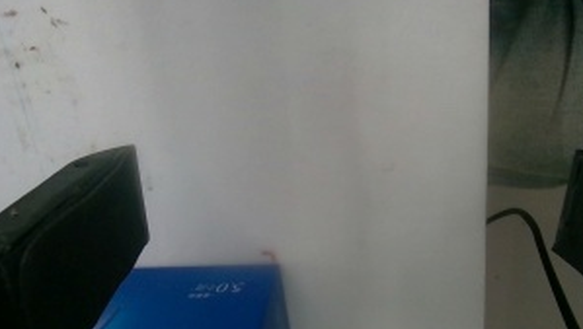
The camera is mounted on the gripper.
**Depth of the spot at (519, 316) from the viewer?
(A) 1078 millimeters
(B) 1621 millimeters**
A

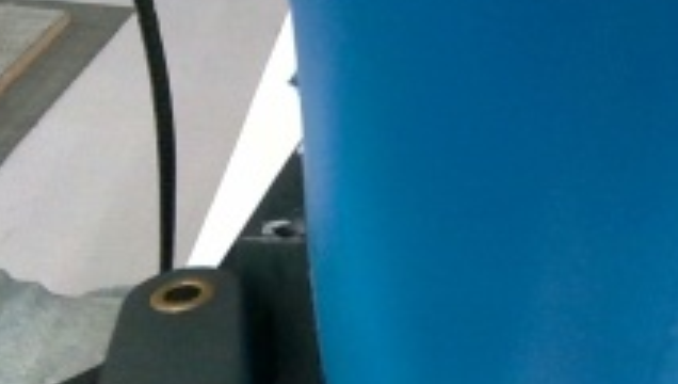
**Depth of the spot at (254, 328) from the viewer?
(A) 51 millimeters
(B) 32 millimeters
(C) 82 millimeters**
C

